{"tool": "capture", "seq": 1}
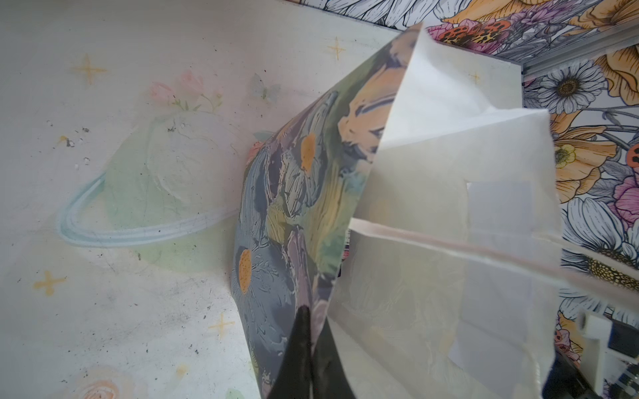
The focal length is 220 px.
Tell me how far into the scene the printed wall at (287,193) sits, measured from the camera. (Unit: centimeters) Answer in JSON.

{"answer_cm": 12.1}

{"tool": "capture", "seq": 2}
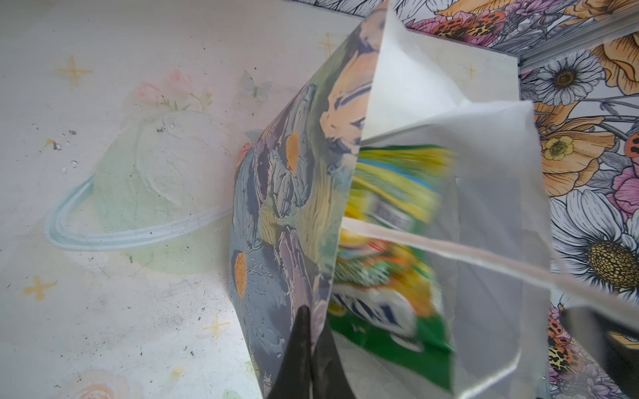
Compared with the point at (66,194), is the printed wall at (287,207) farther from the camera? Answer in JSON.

{"answer": false}

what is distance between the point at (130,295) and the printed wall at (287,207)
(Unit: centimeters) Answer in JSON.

{"answer_cm": 27.4}

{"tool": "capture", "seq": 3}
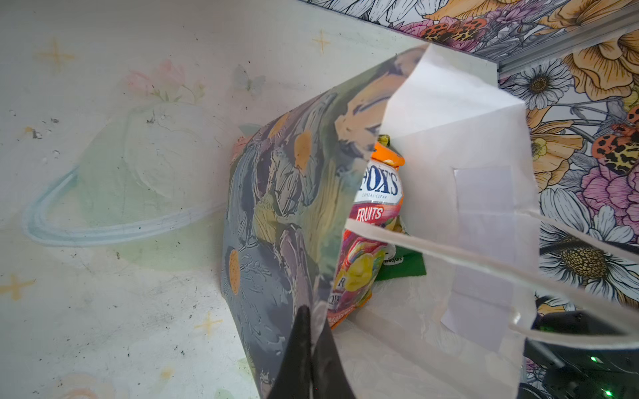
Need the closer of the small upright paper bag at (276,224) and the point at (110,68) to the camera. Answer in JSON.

{"answer": "small upright paper bag at (276,224)"}

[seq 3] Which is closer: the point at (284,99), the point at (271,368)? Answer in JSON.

{"answer": "point at (271,368)"}

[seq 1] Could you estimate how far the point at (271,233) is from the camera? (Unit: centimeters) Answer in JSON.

{"answer_cm": 13.5}

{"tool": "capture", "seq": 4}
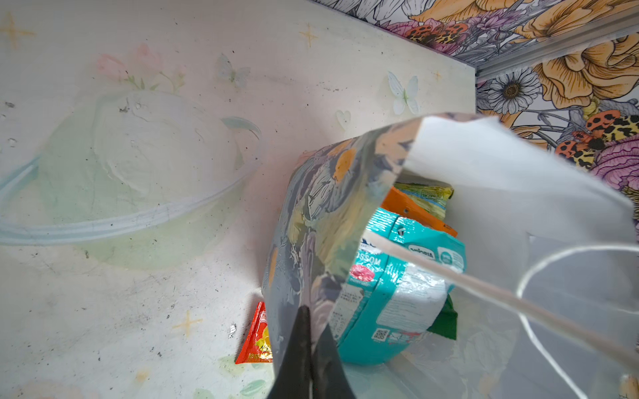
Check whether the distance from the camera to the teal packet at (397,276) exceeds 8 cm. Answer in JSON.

{"answer": true}

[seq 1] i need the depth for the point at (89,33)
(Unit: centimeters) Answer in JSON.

{"answer_cm": 24.1}

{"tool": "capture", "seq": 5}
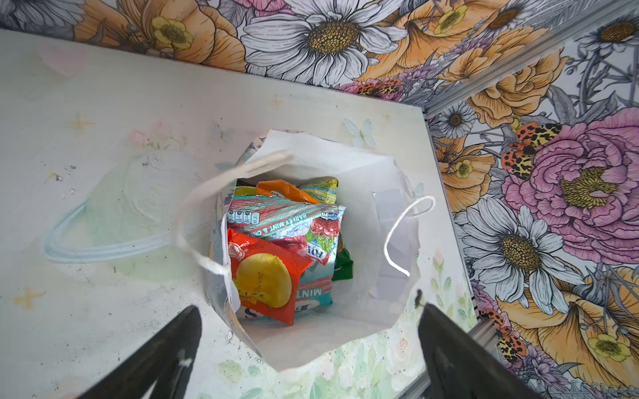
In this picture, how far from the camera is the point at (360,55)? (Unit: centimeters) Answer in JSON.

{"answer_cm": 51.2}

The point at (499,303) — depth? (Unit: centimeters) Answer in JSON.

{"answer_cm": 76.2}

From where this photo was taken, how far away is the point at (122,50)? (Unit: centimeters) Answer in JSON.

{"answer_cm": 37.6}

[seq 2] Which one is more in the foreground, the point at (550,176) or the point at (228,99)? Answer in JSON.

{"answer": "point at (228,99)"}

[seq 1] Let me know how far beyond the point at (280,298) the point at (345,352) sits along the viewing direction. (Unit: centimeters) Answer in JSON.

{"answer_cm": 10.0}

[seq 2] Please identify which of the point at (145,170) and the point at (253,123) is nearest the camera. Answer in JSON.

{"answer": "point at (145,170)"}

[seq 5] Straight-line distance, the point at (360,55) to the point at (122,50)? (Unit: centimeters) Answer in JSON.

{"answer_cm": 45.6}

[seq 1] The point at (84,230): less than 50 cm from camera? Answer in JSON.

{"answer": true}

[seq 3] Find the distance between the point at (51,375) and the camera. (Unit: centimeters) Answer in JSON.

{"answer_cm": 22.3}

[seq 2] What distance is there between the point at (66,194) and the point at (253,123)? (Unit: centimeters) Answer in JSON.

{"answer_cm": 21.5}

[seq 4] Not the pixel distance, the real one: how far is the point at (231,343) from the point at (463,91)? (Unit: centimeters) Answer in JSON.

{"answer_cm": 73.1}

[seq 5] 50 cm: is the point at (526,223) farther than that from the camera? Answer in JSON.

{"answer": true}

